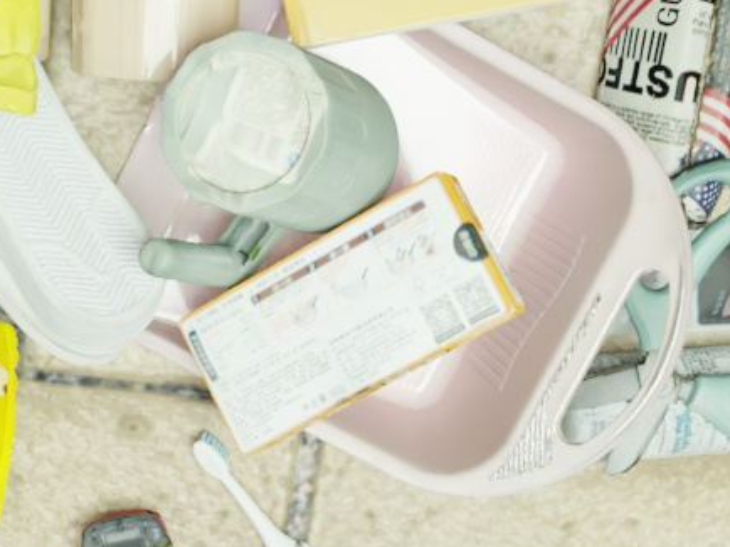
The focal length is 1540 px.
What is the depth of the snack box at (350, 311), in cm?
73.3
